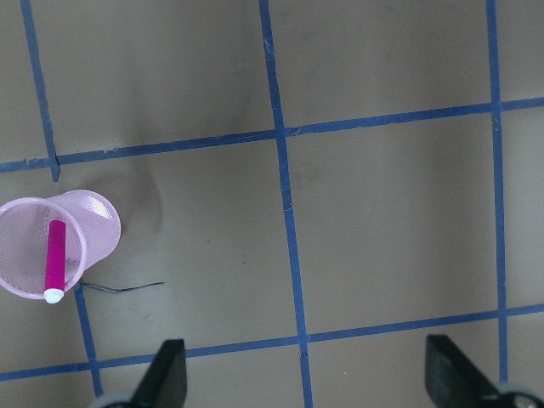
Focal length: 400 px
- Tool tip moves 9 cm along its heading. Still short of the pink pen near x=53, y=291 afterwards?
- Yep
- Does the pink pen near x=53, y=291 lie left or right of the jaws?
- Left
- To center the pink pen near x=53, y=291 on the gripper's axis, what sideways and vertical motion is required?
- 19.8 cm left, 3.5 cm down
